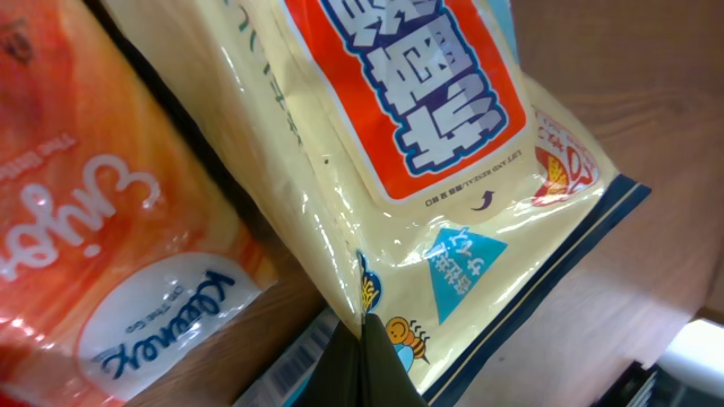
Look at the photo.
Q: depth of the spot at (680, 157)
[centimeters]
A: 35.0 centimeters
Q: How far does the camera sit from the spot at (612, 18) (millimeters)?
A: 210 millimeters
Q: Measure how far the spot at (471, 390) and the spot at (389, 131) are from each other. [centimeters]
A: 19.4 centimeters
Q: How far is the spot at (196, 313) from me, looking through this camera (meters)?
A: 0.082 meters
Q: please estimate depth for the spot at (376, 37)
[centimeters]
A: 8.9 centimeters
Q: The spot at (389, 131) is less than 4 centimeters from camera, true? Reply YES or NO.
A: NO
